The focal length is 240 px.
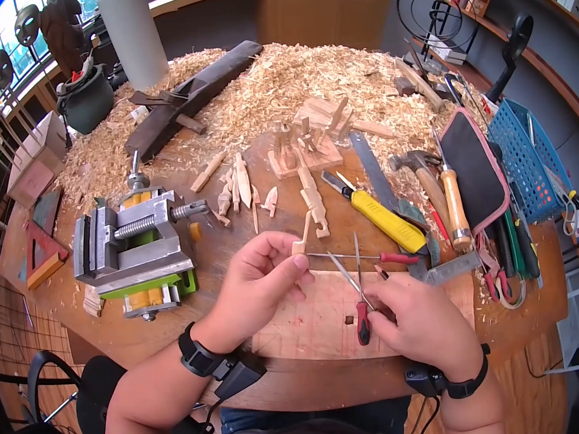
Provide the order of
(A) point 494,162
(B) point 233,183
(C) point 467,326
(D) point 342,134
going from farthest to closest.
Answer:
(D) point 342,134 > (B) point 233,183 > (A) point 494,162 > (C) point 467,326

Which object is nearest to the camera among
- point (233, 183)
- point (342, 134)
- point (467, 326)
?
point (467, 326)

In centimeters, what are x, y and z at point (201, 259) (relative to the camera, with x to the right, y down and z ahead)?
(-12.6, 6.0, 32.8)

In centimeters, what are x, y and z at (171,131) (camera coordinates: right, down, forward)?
(-23.5, -16.7, 41.5)

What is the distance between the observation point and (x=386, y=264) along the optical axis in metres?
0.32

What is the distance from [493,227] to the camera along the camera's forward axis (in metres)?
0.32

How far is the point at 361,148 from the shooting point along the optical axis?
0.40 m

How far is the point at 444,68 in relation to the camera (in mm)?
533

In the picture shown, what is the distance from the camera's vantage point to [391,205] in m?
0.34

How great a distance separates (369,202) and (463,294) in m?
0.20

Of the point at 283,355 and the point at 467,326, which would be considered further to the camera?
the point at 283,355

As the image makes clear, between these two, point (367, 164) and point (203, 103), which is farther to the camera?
point (203, 103)

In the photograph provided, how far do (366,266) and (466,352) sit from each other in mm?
179

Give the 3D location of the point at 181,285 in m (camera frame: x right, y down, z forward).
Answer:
(-0.149, 0.093, 0.299)

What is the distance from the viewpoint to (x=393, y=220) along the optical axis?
0.32 meters

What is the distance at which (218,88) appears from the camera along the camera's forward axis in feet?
1.53

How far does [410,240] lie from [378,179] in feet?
0.38

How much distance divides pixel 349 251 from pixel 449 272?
0.508 feet

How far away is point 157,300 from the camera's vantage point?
255 mm

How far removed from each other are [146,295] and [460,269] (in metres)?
0.43

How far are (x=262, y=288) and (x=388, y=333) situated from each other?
0.463ft

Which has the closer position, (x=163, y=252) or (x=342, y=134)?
(x=163, y=252)

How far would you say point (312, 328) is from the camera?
27.4 centimetres
